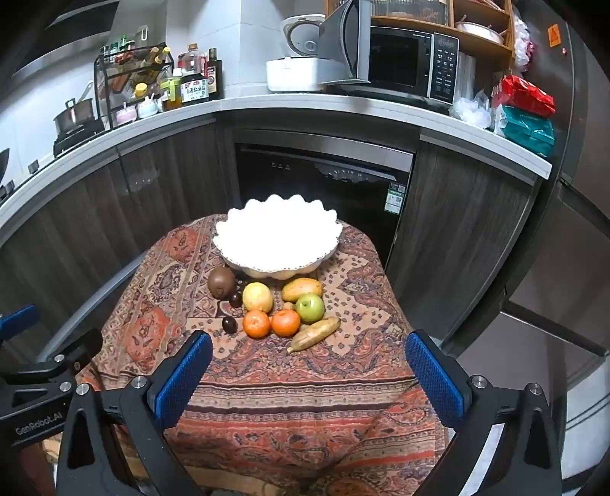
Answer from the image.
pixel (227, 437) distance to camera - 0.248 m
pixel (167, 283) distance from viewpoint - 0.462 m
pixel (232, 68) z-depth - 0.680 m
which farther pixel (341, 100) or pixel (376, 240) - pixel (376, 240)
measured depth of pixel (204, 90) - 0.606 m
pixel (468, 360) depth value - 0.600 m
